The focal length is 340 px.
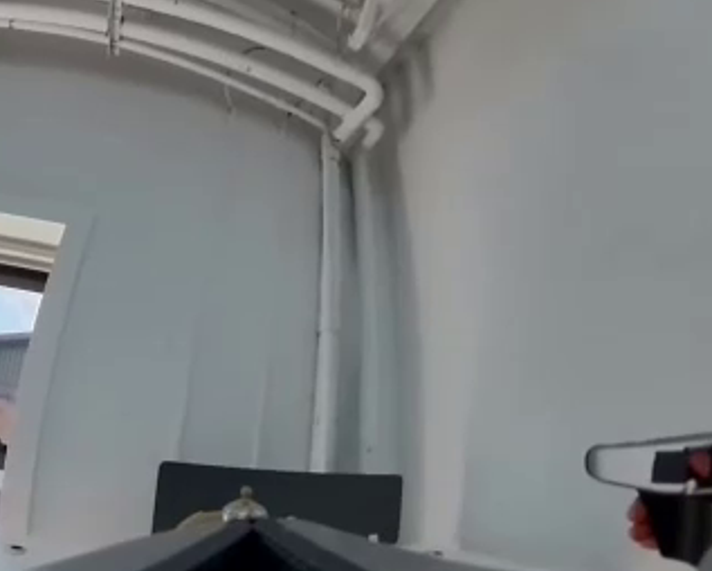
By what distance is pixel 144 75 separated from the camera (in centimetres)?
142.3

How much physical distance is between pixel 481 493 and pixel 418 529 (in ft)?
1.113

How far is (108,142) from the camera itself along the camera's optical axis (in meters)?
1.164

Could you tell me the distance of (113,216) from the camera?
106.2 cm

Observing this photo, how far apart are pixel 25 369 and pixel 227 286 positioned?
0.776 metres

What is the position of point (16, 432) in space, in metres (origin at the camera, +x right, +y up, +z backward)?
(-0.952, -0.391, -0.590)

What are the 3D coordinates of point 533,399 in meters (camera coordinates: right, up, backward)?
(0.618, -0.357, -1.110)

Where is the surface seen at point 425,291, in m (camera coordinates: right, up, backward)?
(0.330, -0.023, -1.666)

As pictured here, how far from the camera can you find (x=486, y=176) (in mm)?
1557

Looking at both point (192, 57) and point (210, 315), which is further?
point (192, 57)

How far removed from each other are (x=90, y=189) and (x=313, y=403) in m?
1.222

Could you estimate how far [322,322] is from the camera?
1.366m

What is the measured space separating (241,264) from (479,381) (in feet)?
3.410

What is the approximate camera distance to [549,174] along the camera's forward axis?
1311 millimetres

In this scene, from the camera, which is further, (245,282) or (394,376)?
(394,376)

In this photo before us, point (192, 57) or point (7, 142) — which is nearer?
point (7, 142)

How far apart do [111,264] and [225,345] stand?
1.682 ft

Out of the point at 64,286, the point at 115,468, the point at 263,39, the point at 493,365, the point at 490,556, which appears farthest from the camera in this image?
the point at 263,39

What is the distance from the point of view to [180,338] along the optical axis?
3.449 ft

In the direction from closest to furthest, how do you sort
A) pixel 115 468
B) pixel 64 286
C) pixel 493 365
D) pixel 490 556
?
pixel 115 468 < pixel 64 286 < pixel 490 556 < pixel 493 365

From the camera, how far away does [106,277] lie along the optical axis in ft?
3.166

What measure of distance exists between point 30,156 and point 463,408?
1987mm

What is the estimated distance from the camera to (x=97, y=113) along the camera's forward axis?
46.60 inches
